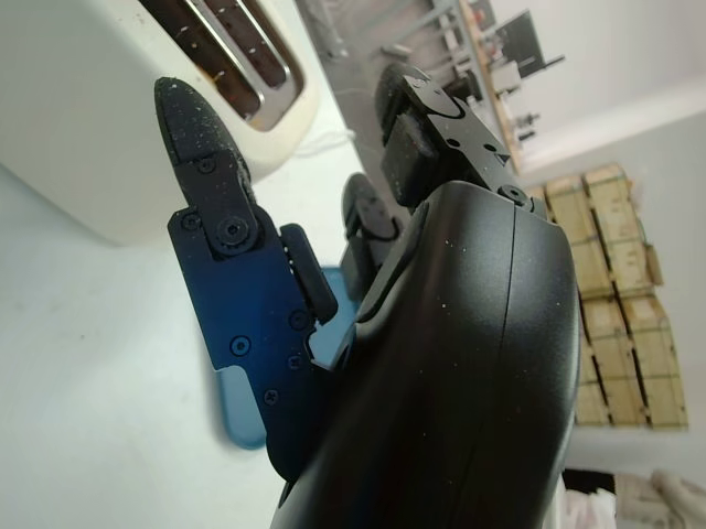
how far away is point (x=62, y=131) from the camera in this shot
17.1 centimetres

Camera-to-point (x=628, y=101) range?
245.5 centimetres

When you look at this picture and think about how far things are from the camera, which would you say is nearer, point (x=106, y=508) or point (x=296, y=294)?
point (x=296, y=294)

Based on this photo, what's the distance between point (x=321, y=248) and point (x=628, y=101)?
317.2 centimetres

